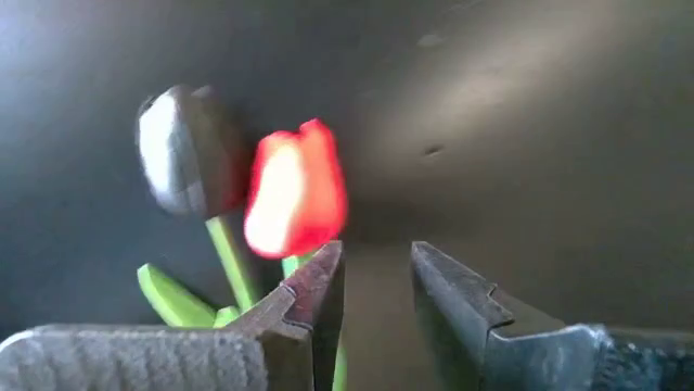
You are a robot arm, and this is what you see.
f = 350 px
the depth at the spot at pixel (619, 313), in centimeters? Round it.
Around 15 centimeters.

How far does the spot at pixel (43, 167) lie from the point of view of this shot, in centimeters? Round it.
I'd estimate 14 centimeters.

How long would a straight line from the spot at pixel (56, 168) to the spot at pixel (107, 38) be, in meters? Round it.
That's roughly 0.05 meters.

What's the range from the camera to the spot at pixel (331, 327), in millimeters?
It's about 75 millimeters away.

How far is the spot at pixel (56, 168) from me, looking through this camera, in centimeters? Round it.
The depth is 14 centimeters.

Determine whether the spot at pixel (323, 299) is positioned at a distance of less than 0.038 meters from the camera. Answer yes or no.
No

